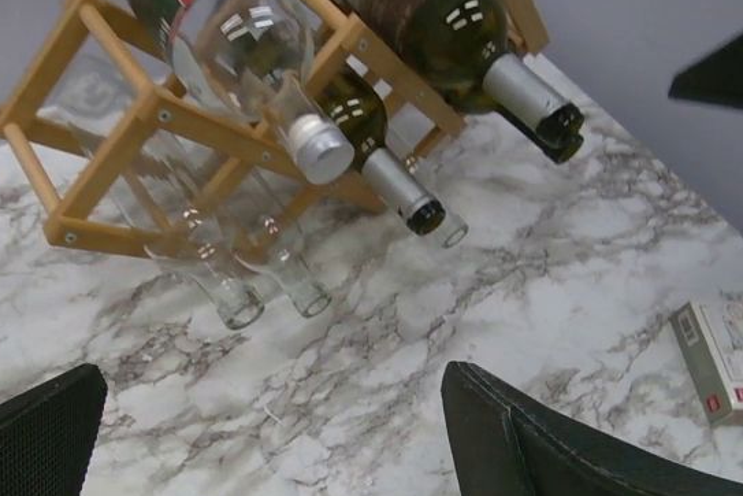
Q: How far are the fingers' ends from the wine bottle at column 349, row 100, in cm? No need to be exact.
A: 35 cm
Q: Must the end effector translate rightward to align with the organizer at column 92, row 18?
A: nope
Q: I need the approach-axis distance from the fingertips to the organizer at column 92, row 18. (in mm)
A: 313 mm
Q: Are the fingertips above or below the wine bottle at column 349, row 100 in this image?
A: below
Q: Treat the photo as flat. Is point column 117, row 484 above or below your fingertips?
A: below
